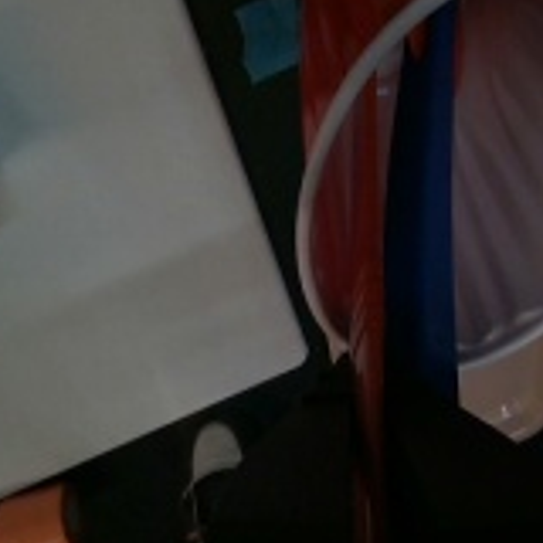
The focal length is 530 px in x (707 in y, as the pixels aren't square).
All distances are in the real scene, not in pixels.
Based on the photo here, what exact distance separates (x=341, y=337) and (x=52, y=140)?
0.151 meters

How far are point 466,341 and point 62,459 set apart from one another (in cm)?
27.2

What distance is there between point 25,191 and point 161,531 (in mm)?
239

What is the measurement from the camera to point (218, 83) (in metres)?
0.230

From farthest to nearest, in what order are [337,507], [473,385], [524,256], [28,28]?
[473,385]
[28,28]
[524,256]
[337,507]

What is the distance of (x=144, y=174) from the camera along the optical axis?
0.247 meters

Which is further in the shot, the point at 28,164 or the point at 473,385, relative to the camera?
the point at 473,385

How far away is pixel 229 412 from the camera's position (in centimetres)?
34.3

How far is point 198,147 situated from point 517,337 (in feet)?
0.485

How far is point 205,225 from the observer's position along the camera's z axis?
26.5 cm

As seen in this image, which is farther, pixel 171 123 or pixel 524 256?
pixel 171 123

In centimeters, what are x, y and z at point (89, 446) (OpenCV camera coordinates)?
(-11.3, 8.3, 34.2)

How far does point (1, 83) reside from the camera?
8.66 inches

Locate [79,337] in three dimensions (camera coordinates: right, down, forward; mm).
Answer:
(-101, 27, 294)

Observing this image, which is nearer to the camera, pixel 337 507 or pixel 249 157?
pixel 337 507

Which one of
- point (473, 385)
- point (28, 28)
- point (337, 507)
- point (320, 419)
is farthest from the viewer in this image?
point (473, 385)

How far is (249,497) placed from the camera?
0.080 m

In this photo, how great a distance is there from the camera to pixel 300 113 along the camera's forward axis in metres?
0.242

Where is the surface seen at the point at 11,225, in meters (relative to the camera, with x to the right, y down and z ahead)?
(-0.116, -0.015, 0.254)

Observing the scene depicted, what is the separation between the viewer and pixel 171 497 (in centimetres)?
38.6

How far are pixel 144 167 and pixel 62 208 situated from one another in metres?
0.040

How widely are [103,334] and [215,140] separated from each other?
0.354 ft

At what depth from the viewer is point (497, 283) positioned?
0.575 ft
